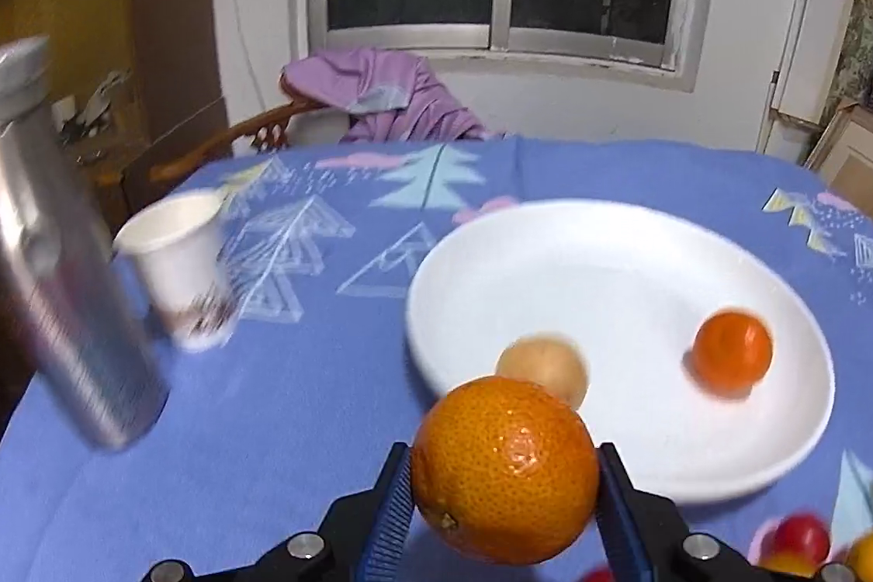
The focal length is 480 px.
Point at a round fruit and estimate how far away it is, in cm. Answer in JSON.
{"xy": [506, 481], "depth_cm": 9.7}
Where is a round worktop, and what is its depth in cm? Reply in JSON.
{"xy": [277, 417], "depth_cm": 23.7}
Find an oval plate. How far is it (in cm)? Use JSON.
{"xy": [587, 262], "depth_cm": 34.4}
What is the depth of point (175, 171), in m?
0.72
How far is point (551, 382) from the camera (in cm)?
22.3
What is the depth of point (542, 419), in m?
0.10
